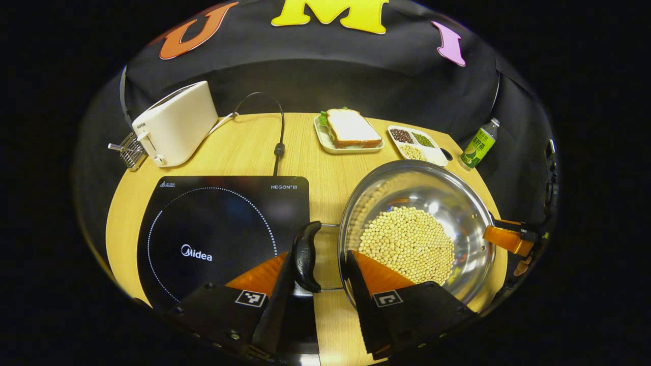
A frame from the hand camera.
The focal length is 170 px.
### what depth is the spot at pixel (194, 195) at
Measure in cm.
16.2 cm

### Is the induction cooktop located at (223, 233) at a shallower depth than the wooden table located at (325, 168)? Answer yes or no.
yes

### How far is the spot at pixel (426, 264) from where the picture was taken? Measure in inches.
6.7 in

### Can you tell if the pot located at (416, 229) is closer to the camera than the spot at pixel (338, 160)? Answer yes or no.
yes

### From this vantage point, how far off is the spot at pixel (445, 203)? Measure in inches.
8.5 in

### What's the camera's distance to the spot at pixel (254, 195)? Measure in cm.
17.5 cm

